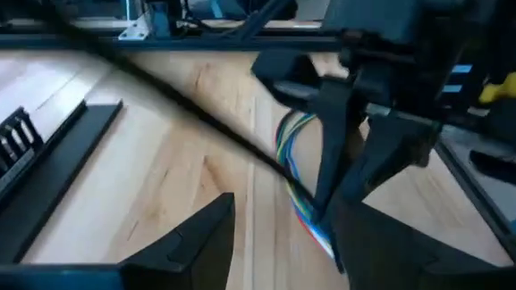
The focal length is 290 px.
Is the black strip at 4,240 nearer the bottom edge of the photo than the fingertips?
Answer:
Yes.
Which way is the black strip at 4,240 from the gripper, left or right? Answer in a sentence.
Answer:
For alignment with the black strip at 4,240, the direction of travel is left.
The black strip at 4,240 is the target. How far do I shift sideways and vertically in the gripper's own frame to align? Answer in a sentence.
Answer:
To line the gripper up with the black strip at 4,240 in its own frame, it should move 8.3 in left and 3.4 in down.
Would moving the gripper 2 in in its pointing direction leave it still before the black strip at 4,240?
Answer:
Yes.
